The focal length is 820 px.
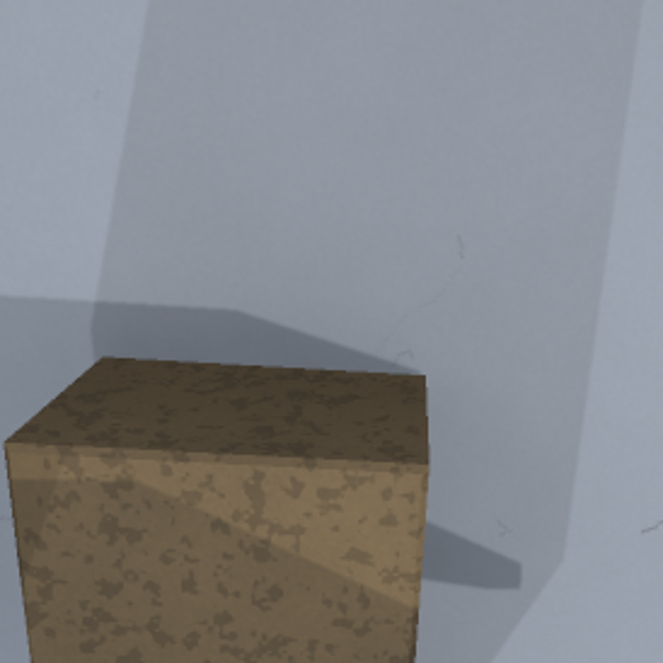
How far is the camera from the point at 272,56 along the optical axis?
0.107 metres

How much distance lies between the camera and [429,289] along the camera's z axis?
0.371 feet

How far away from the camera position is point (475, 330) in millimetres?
114

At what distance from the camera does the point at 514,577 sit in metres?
0.124

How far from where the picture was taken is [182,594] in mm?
94

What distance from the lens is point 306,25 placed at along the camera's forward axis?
106 millimetres

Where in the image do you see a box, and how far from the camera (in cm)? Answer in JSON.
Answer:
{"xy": [223, 654], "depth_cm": 9.6}
